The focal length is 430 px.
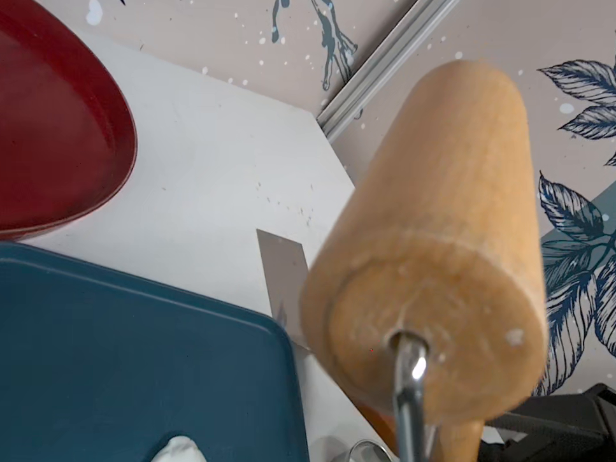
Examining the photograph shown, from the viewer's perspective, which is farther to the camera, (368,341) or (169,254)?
(169,254)

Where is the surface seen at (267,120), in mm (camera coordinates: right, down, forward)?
(-59, -169, 730)

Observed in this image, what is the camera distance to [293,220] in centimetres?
60.8

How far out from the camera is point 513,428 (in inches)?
6.52

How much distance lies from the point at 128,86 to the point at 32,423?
1.241 feet

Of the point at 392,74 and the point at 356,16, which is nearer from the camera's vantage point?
the point at 356,16

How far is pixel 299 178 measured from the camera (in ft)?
2.25

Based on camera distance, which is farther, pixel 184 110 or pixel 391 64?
pixel 391 64

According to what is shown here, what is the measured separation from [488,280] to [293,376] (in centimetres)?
39.3

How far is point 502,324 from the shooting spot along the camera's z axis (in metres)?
0.06

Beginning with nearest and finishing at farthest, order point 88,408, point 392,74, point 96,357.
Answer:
point 88,408 < point 96,357 < point 392,74

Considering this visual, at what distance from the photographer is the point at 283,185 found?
2.111ft

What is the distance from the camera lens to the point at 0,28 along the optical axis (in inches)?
18.42

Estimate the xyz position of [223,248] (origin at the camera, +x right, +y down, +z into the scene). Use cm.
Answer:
(-8.7, 1.9, 48.6)

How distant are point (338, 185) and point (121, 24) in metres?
0.37

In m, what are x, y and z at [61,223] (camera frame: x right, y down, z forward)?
(-0.183, -0.004, 0.361)

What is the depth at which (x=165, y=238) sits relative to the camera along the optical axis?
0.44 m

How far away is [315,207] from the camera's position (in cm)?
66.6

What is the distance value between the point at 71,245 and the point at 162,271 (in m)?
0.07

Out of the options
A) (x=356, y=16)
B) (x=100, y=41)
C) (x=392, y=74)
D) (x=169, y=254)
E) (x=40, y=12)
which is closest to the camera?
(x=169, y=254)

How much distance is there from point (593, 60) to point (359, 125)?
432 millimetres

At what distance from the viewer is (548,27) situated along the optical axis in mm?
648

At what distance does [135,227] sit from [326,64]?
53.5cm
